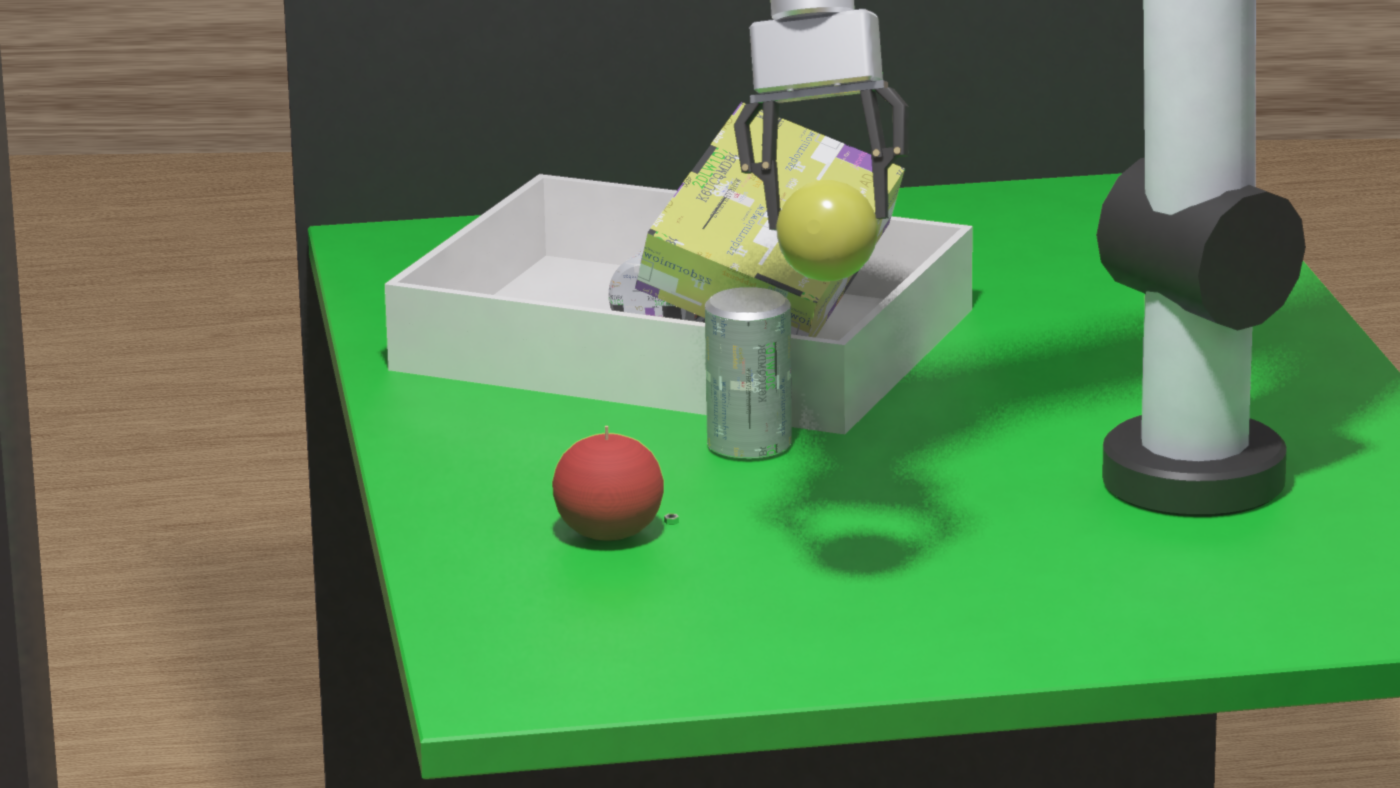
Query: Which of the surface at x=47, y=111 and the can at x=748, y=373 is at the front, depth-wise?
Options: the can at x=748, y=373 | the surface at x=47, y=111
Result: the can at x=748, y=373
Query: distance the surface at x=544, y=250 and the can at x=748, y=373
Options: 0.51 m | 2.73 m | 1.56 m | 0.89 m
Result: 0.51 m
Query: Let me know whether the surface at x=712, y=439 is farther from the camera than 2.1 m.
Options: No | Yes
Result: Yes
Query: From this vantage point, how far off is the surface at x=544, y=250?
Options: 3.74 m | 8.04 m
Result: 3.74 m
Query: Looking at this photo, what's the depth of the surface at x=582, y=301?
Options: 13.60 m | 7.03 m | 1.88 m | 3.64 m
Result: 3.64 m
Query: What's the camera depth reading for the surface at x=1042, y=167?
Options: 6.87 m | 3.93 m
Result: 3.93 m
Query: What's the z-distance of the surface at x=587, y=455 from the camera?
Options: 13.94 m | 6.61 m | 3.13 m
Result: 3.13 m
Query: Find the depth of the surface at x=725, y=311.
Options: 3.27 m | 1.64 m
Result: 3.27 m
